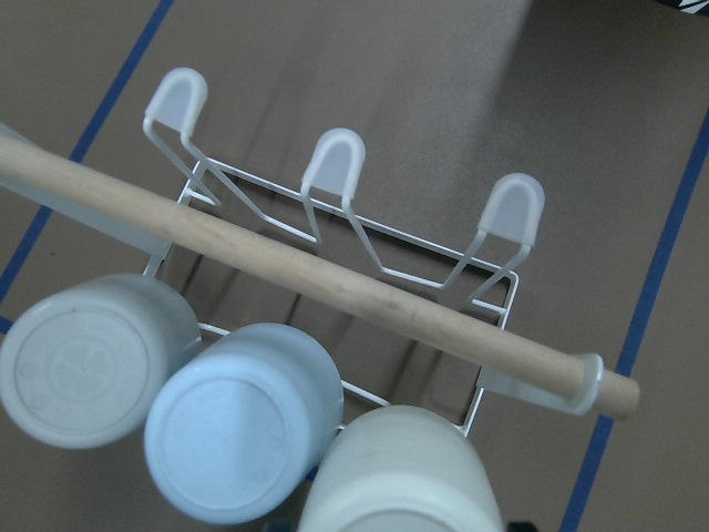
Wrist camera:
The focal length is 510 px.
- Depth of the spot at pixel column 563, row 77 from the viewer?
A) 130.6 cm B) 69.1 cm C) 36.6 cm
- C
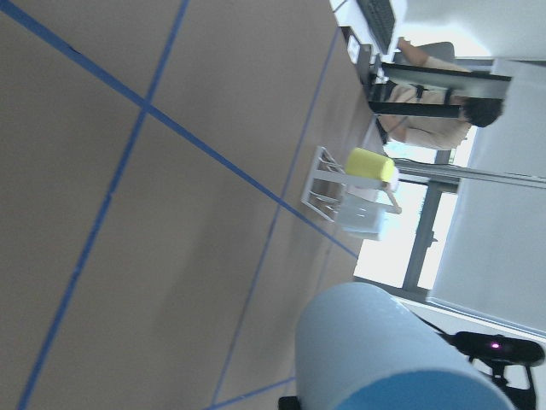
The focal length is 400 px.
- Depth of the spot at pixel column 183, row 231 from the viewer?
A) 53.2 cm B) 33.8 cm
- A
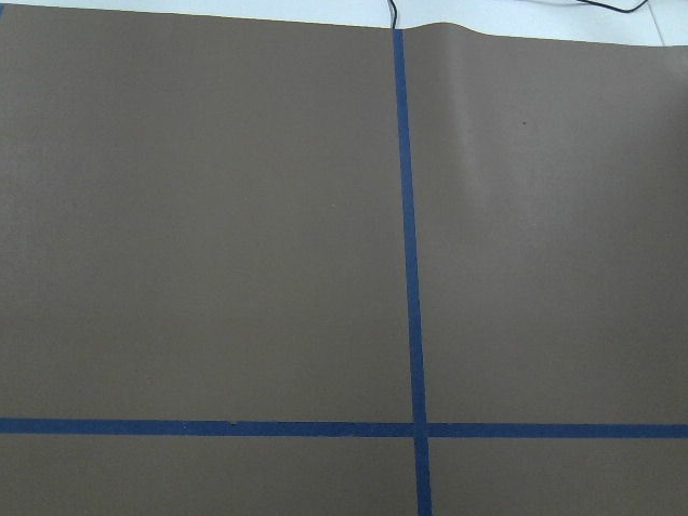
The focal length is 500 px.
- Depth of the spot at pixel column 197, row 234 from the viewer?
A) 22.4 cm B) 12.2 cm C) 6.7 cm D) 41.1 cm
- D
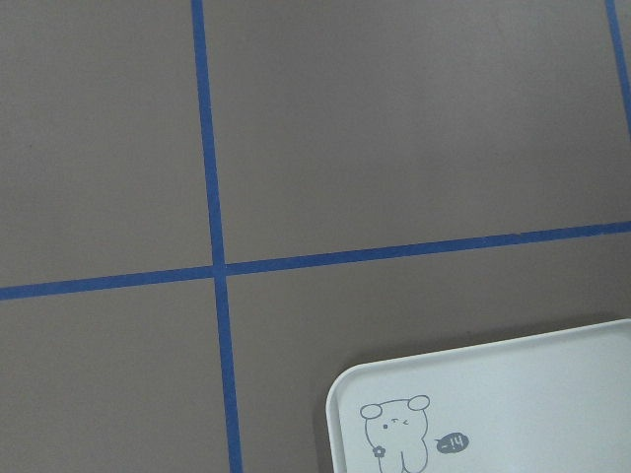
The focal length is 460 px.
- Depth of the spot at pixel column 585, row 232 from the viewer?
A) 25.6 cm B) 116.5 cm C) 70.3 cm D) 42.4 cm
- D
